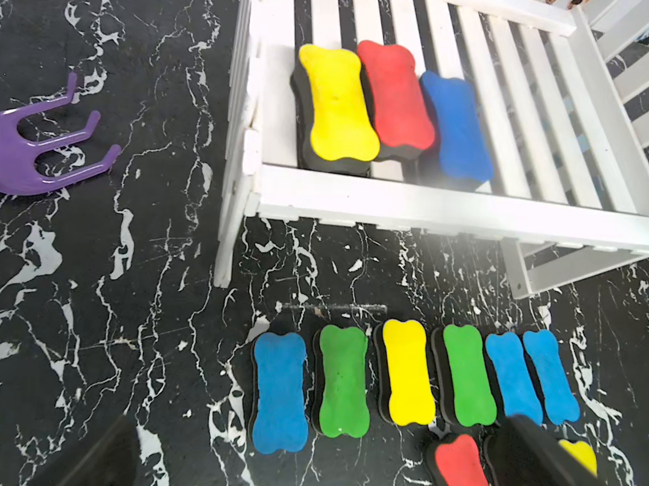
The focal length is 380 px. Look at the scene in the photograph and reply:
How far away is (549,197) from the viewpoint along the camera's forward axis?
249 millimetres

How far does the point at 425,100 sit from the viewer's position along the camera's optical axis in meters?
0.219

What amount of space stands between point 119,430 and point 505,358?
1.047ft

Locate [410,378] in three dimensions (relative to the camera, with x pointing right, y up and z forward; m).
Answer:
(0.065, -0.096, 0.300)

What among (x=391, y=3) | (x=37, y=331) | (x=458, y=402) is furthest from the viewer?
(x=458, y=402)

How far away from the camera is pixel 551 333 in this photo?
357 mm

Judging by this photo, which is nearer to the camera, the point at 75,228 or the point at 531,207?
the point at 531,207

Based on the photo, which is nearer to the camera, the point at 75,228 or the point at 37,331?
the point at 37,331

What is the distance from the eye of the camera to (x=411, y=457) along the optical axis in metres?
0.300

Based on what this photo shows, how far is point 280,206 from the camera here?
177 mm

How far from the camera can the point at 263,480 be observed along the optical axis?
0.265 meters

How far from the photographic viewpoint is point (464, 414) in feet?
0.995

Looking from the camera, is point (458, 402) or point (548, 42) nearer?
point (458, 402)

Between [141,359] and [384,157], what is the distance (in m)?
0.205

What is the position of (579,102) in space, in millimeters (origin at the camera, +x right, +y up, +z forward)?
(200, 104, 298)

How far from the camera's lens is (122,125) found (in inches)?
12.48

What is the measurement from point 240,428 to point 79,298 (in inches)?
5.47

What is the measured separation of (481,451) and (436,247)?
0.163 metres

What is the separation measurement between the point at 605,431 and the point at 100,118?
0.516 meters

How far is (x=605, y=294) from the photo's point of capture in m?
0.422

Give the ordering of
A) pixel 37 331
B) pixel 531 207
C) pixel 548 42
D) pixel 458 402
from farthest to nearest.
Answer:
pixel 548 42 > pixel 458 402 > pixel 37 331 > pixel 531 207

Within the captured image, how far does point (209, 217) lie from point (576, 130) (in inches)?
11.74

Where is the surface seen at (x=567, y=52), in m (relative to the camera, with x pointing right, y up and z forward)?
(0.207, 0.153, 0.320)
